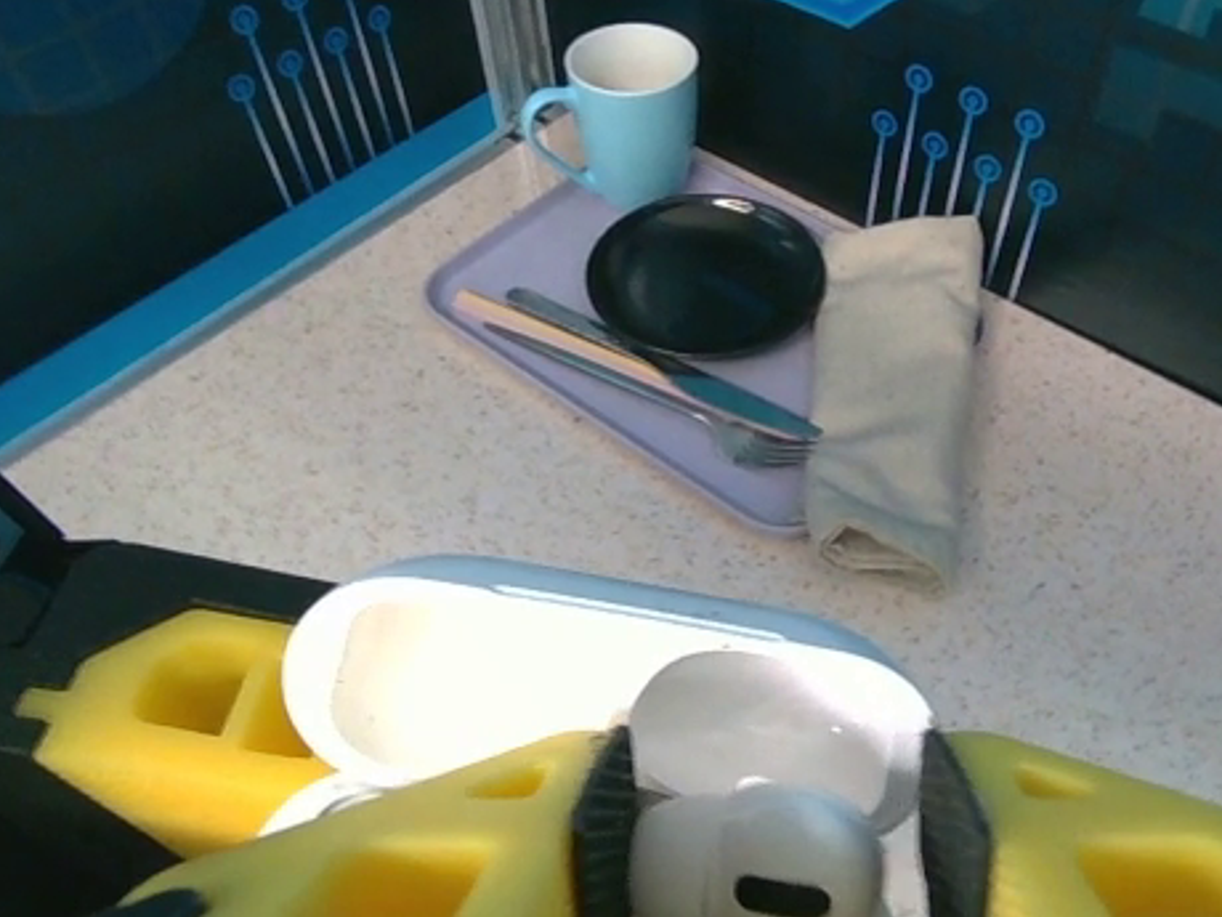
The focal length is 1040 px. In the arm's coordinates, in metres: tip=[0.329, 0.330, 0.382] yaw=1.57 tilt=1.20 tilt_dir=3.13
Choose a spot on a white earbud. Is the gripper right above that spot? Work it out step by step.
White earbud: pixel (763, 870)
Spot straight below the gripper: (773, 783)
Error right in the image ≈ -0.001 m
Error up in the image ≈ -0.008 m
Image right, in the arm's axes = (cos(yaw), sin(yaw)) = (cos(1.57), sin(1.57)) = (0.001, 1.000)
Image up, in the arm's axes = (-sin(yaw), cos(yaw)) = (-1.000, 0.001)
Move = error right × image right + error up × image up = -0.001 × (0.001, 1.000) + (-0.008) × (-1.000, 0.001) = (0.008, -0.001) m
Target = tip + move = (0.329, 0.330) + (0.008, -0.001) = (0.337, 0.329) m
Distance to move = √(0.008² + (-0.001)²) = 0.008 m
Lined up (within 0.02 m)? 0.008 < 0.02, so yes
